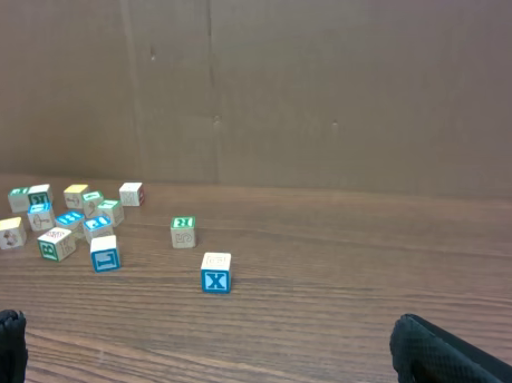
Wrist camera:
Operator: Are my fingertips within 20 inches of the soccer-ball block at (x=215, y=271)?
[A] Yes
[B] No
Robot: A
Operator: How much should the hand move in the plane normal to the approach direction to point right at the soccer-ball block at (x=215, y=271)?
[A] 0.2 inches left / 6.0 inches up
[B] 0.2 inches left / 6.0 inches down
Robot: B
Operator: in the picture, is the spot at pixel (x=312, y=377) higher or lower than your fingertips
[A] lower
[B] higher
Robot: A
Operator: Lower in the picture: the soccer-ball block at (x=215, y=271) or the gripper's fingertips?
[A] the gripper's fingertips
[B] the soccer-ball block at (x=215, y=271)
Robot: A
